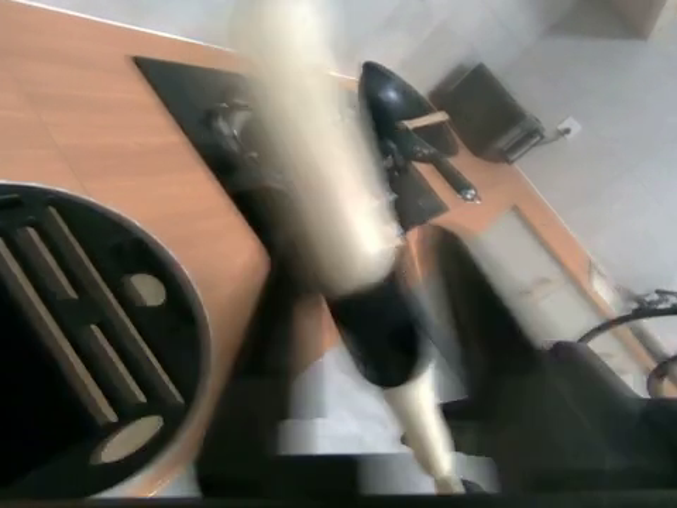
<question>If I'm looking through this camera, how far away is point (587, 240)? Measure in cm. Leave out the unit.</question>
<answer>198.7</answer>
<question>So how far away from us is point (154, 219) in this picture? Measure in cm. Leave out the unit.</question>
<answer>51.5</answer>
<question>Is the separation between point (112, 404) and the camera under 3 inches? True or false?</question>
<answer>False.</answer>
